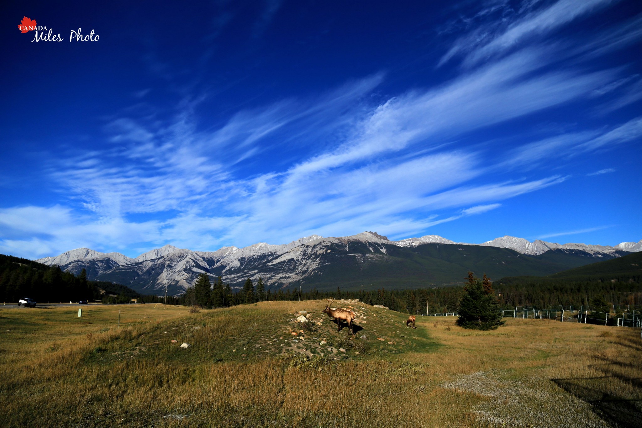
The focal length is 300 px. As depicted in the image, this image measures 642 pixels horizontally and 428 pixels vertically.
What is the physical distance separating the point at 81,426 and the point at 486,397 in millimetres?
14316

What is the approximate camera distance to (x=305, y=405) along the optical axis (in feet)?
35.4

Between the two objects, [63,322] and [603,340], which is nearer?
[603,340]

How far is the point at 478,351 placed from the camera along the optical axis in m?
26.1

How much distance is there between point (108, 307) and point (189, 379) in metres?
78.8

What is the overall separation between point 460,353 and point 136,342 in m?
24.3

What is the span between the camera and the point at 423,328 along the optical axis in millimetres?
46062

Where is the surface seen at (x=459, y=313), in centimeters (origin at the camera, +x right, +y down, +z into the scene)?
(2469, 1767, 5441)

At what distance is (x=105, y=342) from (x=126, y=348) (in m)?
1.91

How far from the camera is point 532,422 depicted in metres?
9.74

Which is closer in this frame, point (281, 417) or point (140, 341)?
point (281, 417)

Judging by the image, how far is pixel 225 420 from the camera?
9531 mm

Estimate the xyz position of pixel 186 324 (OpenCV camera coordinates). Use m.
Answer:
(-10.94, 9.01, 24.89)

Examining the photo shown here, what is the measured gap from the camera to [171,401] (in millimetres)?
11180

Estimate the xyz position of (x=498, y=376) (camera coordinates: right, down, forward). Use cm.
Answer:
(937, 860, 1612)

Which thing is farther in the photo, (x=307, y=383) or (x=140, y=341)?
(x=140, y=341)

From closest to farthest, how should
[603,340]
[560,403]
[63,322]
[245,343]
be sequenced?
[560,403] → [245,343] → [603,340] → [63,322]

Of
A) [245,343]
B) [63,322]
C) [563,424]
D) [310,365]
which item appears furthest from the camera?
[63,322]

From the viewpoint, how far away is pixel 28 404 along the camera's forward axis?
33.7 feet

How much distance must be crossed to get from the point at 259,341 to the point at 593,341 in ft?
101

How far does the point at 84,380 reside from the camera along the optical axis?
13.0 metres

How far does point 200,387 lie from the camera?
1264 centimetres

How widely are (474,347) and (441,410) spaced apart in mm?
21524
